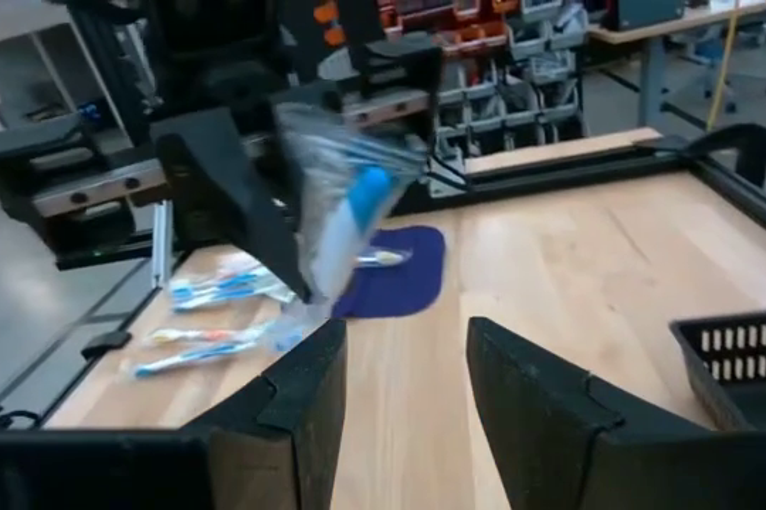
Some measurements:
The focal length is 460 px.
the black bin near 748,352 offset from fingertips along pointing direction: 165 mm
